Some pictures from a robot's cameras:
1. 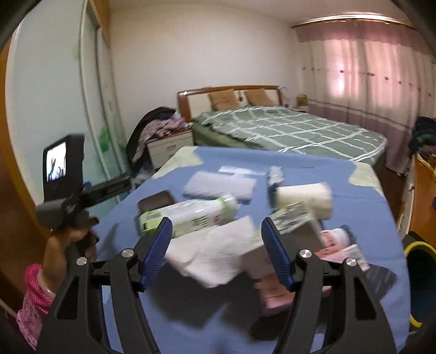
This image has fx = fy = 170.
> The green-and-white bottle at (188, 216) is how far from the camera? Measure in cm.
22.8
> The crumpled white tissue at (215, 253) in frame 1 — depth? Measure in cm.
16.3
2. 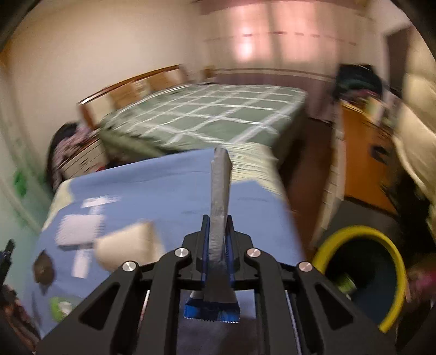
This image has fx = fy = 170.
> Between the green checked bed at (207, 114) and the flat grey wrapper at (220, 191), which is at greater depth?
green checked bed
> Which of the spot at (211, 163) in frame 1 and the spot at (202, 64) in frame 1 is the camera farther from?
spot at (202, 64) in frame 1
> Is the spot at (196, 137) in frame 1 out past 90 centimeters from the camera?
yes
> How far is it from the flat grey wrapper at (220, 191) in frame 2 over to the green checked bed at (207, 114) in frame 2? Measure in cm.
119.2
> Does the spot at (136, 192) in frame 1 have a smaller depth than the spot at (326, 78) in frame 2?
yes
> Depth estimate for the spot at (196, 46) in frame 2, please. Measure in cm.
258.5
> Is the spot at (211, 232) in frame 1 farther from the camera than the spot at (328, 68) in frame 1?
no
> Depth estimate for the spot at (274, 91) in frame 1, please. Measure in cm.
265.4
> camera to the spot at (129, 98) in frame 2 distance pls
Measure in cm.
187.5
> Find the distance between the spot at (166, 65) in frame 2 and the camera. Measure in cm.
232.8
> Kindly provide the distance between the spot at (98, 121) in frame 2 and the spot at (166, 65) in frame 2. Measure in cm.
151.3
